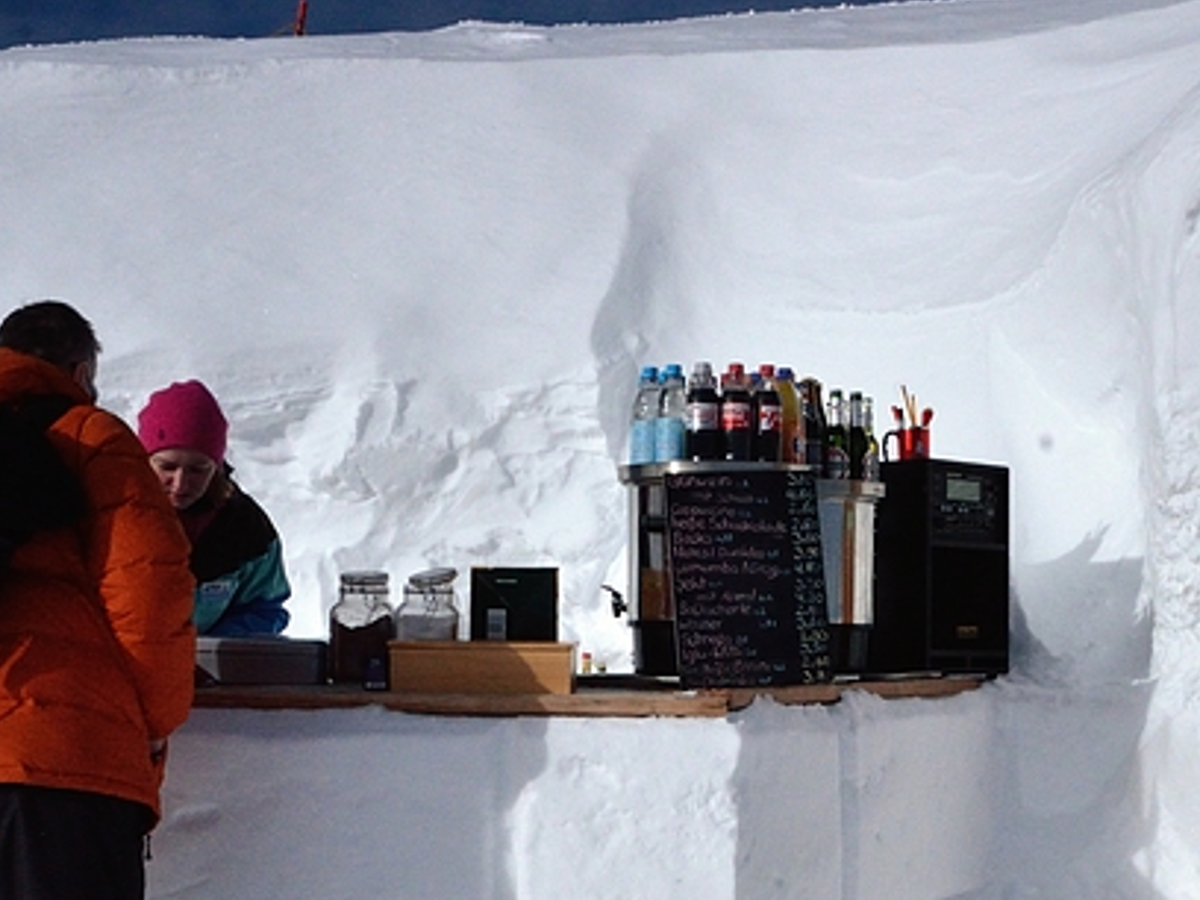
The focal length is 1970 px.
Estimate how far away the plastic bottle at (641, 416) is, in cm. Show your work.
Opposite edges: (647, 365), (641, 466)
Real span ~ 19.8 cm
Apparent span = sqrt((647 - 641)**2 + (466 - 365)**2) = 101 px
Distance from the camera = focal length * real span / apparent span = 1970 * 19.8 / 101 = 386.2 cm
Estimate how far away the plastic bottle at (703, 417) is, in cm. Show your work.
Opposite edges: (700, 362), (704, 461)
Real span ~ 19.0 cm
Apparent span = sqrt((704 - 700)**2 + (461 - 362)**2) = 99 px
Distance from the camera = focal length * real span / apparent span = 1970 * 19.0 / 99 = 378.1 cm
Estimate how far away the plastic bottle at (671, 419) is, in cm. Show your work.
Opposite edges: (674, 363), (669, 461)
Real span ~ 19.0 cm
Apparent span = sqrt((674 - 669)**2 + (461 - 363)**2) = 98 px
Distance from the camera = focal length * real span / apparent span = 1970 * 19.0 / 98 = 381.9 cm
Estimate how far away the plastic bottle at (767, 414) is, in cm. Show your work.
Opposite edges: (769, 365), (768, 462)
Real span ~ 18.6 cm
Apparent span = sqrt((769 - 768)**2 + (462 - 365)**2) = 97 px
Distance from the camera = focal length * real span / apparent span = 1970 * 18.6 / 97 = 377.8 cm
